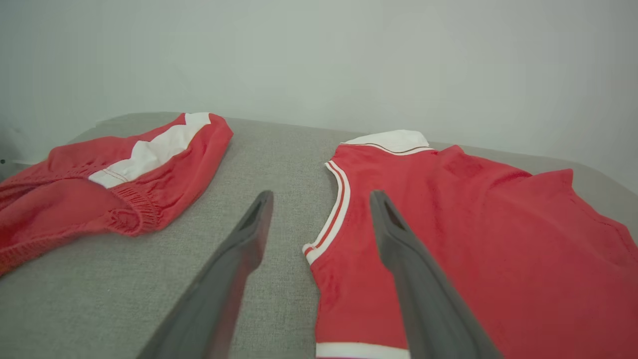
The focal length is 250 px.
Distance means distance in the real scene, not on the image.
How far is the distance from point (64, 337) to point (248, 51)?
51.0cm

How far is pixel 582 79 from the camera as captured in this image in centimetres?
56.8

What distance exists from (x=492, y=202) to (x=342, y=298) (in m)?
0.234

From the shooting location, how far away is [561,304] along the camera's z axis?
20.1cm

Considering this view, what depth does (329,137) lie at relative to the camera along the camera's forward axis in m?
0.401

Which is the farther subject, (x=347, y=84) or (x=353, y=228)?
(x=347, y=84)

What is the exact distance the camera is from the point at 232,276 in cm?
6.9

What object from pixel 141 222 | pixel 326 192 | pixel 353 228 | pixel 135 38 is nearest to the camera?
pixel 141 222

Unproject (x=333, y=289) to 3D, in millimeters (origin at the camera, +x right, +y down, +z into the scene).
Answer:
(13, 89, 184)

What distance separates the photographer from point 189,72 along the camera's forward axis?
1.726ft

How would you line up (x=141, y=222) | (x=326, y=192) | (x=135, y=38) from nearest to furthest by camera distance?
(x=141, y=222)
(x=326, y=192)
(x=135, y=38)

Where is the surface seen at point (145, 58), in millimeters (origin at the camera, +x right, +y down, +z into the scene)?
(-359, -240, 506)

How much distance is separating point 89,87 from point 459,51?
0.827 metres

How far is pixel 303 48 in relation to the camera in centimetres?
50.9

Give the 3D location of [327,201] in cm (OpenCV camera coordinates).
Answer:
(1.2, 3.2, 26.1)

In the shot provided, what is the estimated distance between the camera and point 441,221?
25.6 cm

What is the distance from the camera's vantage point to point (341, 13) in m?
0.477

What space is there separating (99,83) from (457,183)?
28.66 inches

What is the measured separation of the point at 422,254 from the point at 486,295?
7.37 inches

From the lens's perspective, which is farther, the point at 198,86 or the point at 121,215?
the point at 198,86

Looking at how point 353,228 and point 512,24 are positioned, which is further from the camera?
point 512,24

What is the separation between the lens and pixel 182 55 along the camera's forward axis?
1.661 ft

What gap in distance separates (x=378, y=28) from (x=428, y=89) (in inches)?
7.20
